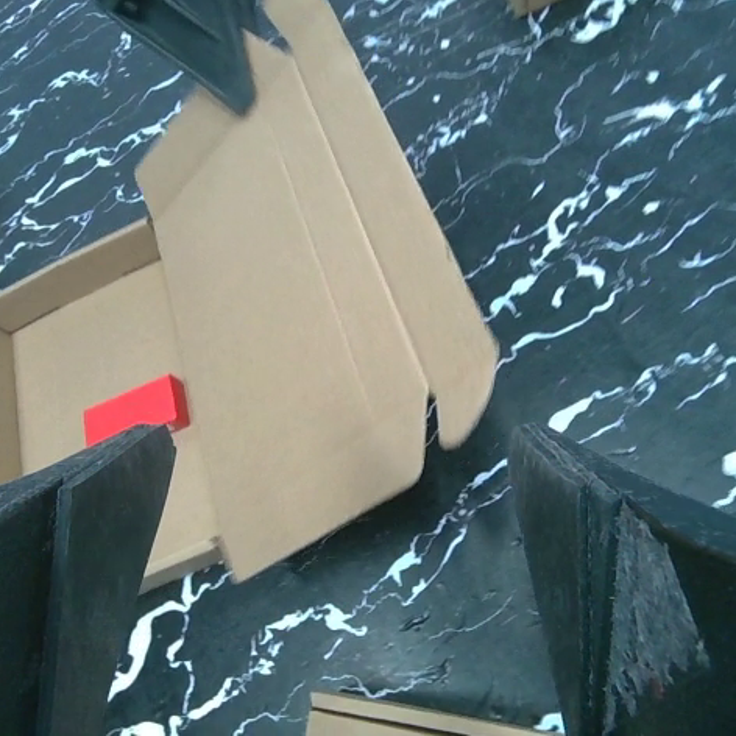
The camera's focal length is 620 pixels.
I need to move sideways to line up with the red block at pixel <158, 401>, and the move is 0.105m left.
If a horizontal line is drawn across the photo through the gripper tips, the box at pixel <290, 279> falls above it.
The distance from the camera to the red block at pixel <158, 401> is 0.334m.
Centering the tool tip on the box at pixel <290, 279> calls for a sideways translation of 0.025m left.
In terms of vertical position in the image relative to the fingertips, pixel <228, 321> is further up.
